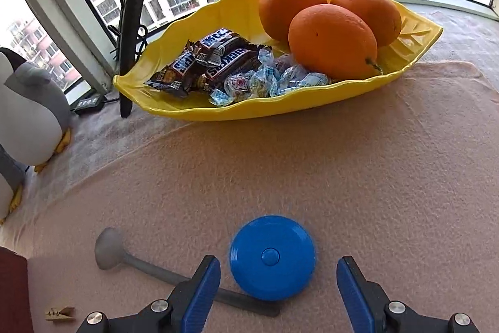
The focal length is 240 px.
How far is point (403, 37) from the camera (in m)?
0.17
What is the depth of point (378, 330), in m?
0.07
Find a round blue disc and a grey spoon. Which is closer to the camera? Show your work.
Round blue disc: pixel (271, 251), depth ≈ 13.0 cm
Grey spoon: pixel (109, 250), depth ≈ 15.2 cm
Depths: 13.0 < 15.2
Closer to the camera: round blue disc
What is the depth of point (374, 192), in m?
0.15
